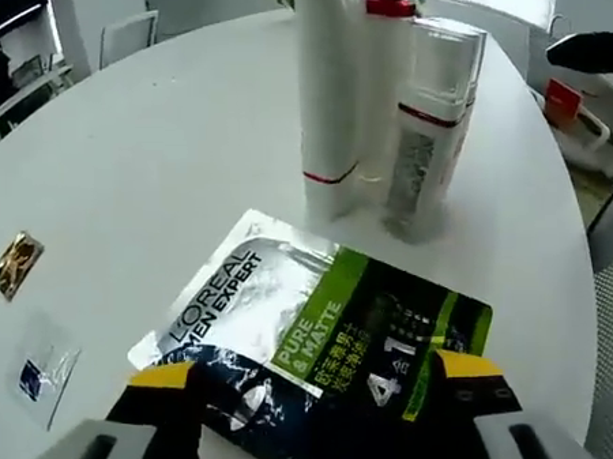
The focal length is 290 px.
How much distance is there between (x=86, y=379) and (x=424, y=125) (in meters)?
0.22

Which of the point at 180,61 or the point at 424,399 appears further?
the point at 180,61

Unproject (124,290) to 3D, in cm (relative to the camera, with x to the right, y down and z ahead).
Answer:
(-11.3, 3.9, 15.0)

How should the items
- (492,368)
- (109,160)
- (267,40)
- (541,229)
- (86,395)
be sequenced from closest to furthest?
(492,368) → (86,395) → (541,229) → (109,160) → (267,40)

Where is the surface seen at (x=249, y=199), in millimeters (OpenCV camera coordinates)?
(-40, -21, 200)

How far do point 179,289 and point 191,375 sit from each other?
0.07 meters

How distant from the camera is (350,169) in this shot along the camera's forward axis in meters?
0.16

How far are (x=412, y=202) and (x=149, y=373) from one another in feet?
0.48

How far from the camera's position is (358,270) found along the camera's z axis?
0.500 feet

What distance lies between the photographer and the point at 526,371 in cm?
10.8

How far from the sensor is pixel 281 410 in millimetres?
106

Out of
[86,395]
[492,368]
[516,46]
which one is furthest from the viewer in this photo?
[516,46]

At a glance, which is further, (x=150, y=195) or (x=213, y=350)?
(x=150, y=195)

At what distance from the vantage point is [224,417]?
0.340 feet

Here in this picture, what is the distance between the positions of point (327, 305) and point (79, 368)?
0.496 ft

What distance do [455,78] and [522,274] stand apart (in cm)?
13.3

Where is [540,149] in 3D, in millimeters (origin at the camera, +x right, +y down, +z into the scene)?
(283, -96, 252)

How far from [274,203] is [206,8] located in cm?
314.9

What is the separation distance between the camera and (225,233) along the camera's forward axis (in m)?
0.18

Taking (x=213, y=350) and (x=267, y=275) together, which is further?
(x=267, y=275)

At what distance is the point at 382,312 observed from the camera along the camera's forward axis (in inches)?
5.35

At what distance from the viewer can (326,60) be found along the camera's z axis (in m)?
0.11

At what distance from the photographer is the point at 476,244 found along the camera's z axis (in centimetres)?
16.6
